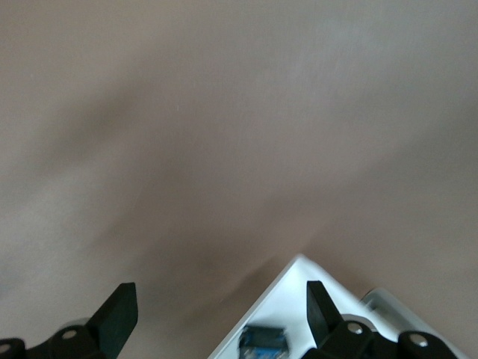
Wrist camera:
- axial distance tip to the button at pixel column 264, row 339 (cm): 4
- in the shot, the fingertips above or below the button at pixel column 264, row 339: above
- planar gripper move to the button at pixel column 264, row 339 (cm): right 3; down 7
